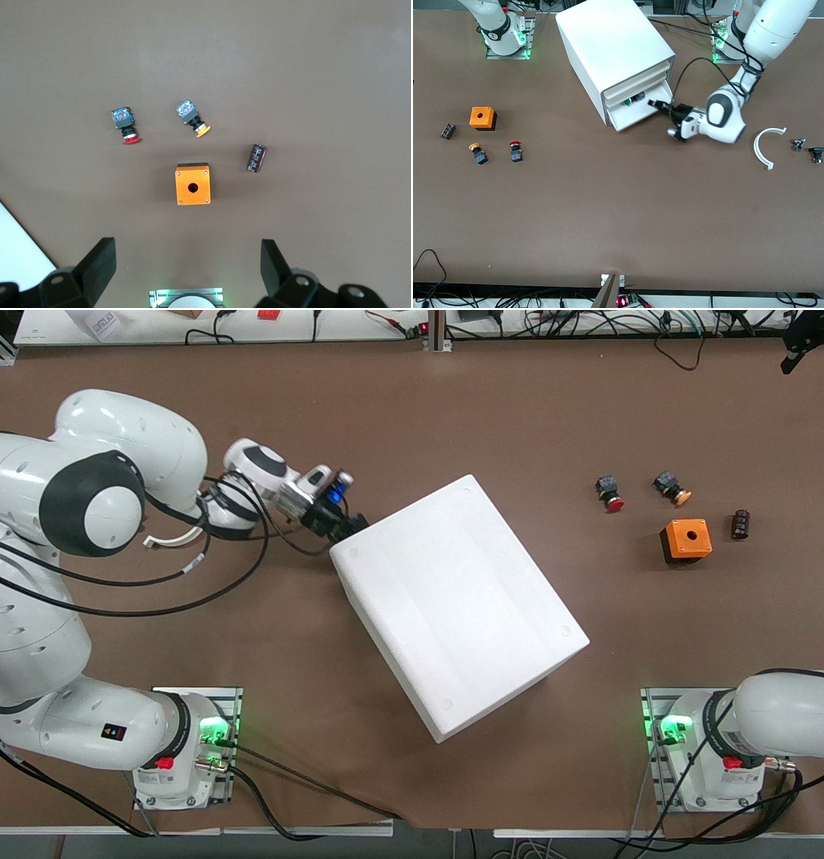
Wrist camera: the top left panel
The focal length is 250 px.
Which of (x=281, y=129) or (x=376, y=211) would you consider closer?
(x=281, y=129)

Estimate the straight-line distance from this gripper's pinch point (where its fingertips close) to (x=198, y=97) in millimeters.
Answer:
427

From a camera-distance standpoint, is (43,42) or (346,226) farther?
(346,226)

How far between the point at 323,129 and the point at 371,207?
0.799 feet

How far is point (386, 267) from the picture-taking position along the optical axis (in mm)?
658

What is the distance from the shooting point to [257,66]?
0.54 metres

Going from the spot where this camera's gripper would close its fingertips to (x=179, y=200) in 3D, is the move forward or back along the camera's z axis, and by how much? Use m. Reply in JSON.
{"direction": "forward", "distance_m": 0.374}

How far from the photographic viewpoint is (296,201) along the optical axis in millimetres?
609

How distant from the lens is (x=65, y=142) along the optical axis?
56.3 centimetres

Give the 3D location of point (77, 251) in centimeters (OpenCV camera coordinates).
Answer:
(-33.1, 24.7, 62.8)

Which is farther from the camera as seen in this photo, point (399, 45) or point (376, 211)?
point (376, 211)

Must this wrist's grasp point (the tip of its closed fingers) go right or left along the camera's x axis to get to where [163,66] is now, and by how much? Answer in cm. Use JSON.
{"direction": "left", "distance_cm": 8.3}

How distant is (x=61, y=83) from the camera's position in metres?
0.53

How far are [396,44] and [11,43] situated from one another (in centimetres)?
81.5

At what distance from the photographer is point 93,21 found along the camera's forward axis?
1.664ft

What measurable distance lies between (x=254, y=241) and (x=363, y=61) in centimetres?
48.7

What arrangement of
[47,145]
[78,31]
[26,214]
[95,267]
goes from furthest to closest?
[26,214] > [47,145] > [78,31] > [95,267]

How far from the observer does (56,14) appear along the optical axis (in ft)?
1.65

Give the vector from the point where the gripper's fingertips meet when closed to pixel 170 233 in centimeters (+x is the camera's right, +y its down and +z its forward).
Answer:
(-8.1, 13.7, 45.8)

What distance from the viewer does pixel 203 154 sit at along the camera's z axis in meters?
0.58

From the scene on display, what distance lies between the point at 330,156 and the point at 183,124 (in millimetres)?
353

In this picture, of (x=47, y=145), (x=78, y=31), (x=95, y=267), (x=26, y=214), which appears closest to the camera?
(x=95, y=267)

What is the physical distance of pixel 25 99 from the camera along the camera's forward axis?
21.26 inches

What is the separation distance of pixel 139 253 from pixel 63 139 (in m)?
0.33

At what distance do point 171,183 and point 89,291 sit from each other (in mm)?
476

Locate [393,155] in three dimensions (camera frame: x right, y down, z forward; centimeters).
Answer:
(44.5, 0.1, 58.8)

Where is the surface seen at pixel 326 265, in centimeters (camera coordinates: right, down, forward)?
(31.6, 29.1, 65.3)
